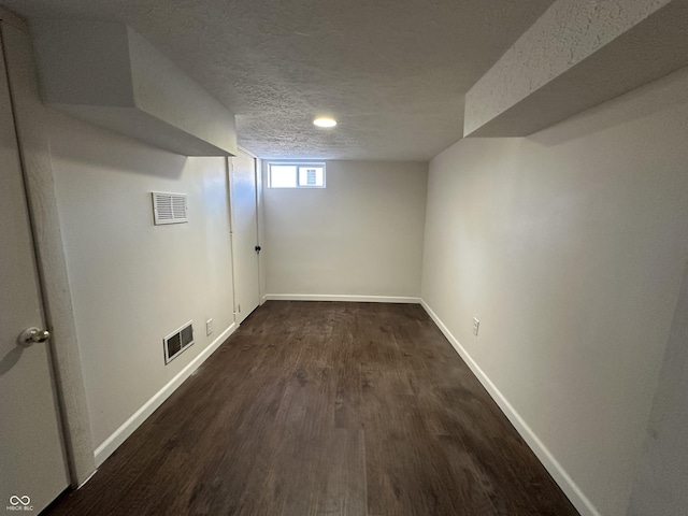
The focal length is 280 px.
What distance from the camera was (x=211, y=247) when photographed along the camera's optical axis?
2.80 meters

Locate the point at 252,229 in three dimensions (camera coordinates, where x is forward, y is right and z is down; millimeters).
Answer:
(3926, -1288, -399)

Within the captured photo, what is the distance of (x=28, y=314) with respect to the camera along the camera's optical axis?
1.21 metres

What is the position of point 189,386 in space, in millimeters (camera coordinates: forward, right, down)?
(2309, -1271, 1059)

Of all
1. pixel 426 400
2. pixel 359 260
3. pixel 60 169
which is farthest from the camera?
pixel 359 260

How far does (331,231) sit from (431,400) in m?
2.92

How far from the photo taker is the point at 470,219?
9.00 ft

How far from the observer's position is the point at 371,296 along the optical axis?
464 centimetres

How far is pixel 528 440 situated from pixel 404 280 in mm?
2943

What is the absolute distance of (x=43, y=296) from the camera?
1262 millimetres

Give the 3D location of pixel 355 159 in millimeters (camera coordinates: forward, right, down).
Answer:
(4164, 168, -1462)

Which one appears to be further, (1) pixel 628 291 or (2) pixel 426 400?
(2) pixel 426 400

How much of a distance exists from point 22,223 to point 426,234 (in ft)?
13.5

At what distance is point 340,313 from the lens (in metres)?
4.10

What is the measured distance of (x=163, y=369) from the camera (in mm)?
2131

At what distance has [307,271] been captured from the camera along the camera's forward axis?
4613mm

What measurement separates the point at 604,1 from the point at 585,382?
148 cm

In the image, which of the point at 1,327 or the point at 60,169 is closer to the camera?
the point at 1,327

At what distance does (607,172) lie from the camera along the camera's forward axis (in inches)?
48.7

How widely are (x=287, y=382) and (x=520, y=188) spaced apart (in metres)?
2.32

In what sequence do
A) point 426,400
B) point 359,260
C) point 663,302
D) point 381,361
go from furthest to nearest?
point 359,260 → point 381,361 → point 426,400 → point 663,302

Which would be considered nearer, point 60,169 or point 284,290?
point 60,169

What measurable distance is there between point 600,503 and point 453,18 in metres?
2.11
